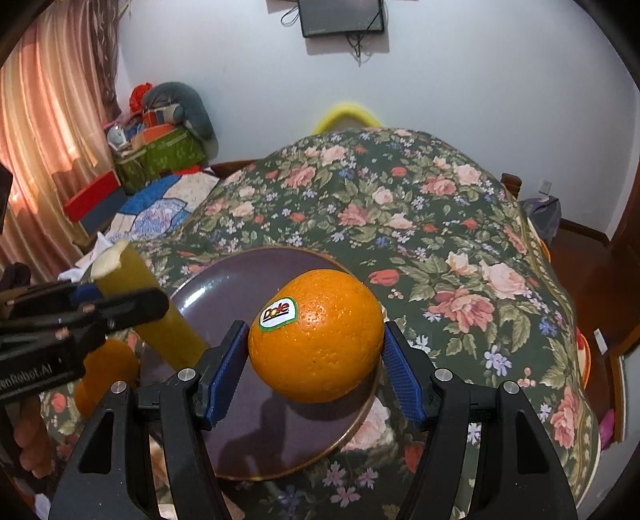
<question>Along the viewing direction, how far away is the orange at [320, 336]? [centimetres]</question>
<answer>The orange at [320, 336] sits 8.9 centimetres from the camera.</answer>
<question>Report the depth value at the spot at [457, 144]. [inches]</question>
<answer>Measured from the camera, the spot at [457, 144] is 41.3 inches away.</answer>
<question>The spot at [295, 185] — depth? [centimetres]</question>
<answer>In camera coordinates, the spot at [295, 185] has a depth of 44.7 centimetres.</answer>
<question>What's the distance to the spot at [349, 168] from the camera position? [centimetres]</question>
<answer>The distance from the camera to the spot at [349, 168] is 41.0 centimetres.</answer>
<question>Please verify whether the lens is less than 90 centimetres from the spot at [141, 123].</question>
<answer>no</answer>
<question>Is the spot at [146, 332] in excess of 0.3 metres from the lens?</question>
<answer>no</answer>
